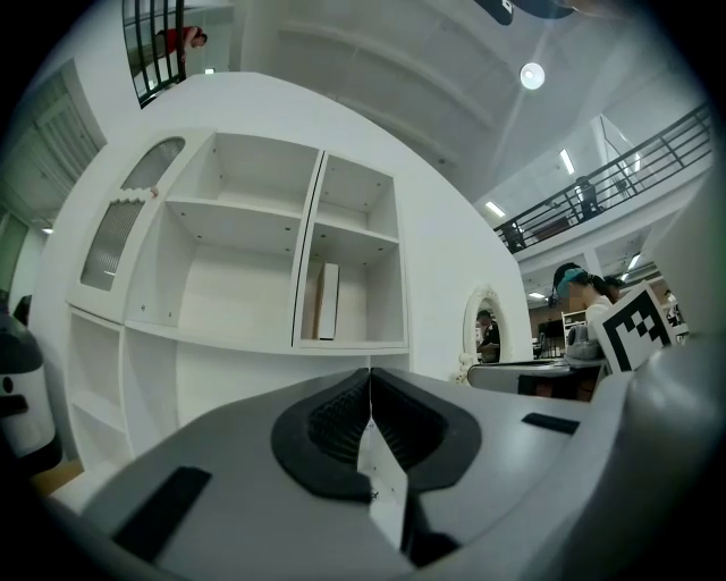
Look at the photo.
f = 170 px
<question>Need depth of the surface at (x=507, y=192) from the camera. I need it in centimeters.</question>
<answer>413.0 centimetres</answer>
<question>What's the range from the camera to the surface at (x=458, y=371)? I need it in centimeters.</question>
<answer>80.3 centimetres</answer>
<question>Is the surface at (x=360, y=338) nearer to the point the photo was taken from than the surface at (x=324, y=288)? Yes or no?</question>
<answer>no</answer>
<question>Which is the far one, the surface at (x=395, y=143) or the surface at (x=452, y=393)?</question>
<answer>the surface at (x=395, y=143)</answer>
